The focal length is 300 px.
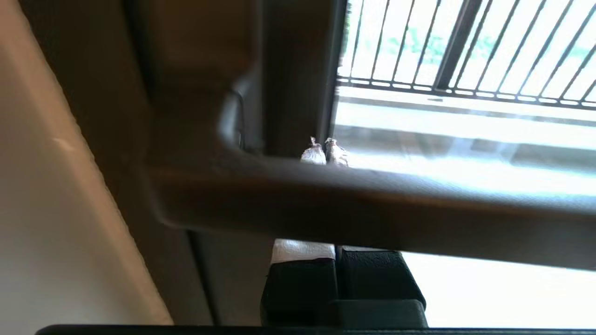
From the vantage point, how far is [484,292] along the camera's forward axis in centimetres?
121.6

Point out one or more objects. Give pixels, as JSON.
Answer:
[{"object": "dark lever handle", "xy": [372, 210]}]

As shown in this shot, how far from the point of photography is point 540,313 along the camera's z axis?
1165 millimetres

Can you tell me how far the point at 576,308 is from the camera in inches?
47.21
